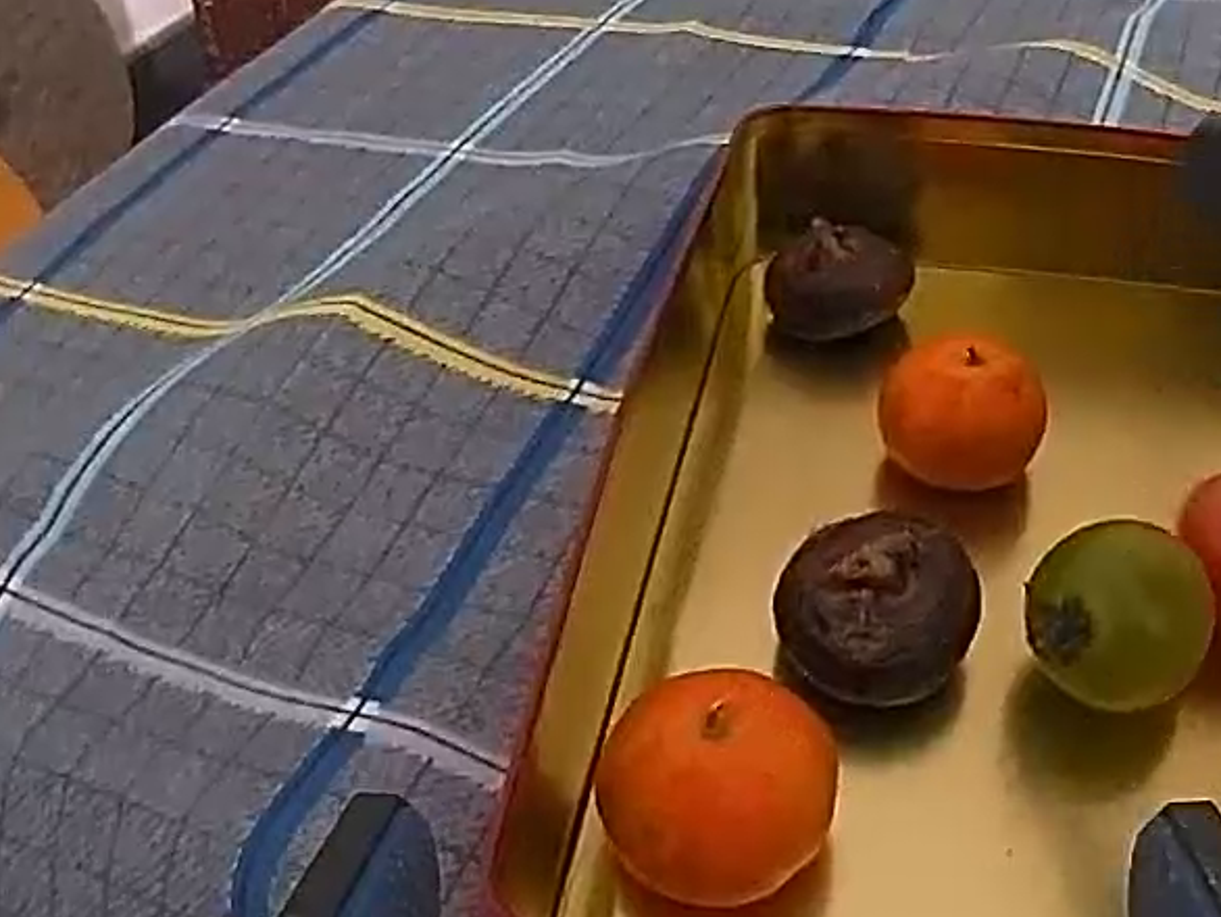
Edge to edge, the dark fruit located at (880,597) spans 3.9 cm.
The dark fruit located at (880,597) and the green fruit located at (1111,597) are 4.3 cm apart.
